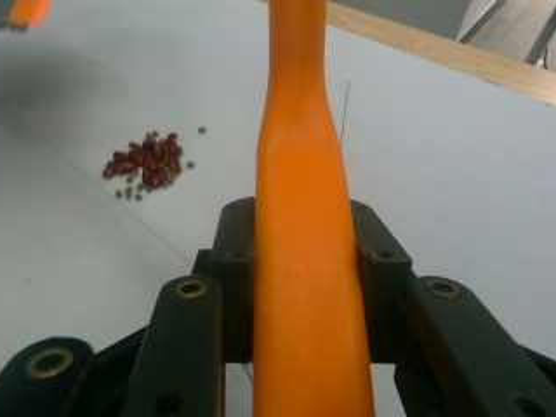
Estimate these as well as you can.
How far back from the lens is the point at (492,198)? 249 millimeters
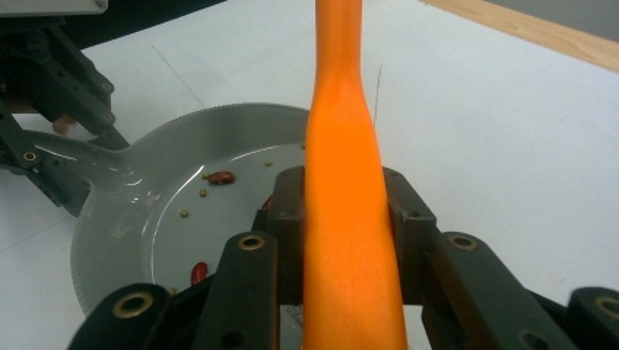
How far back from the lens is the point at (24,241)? 208 millimeters
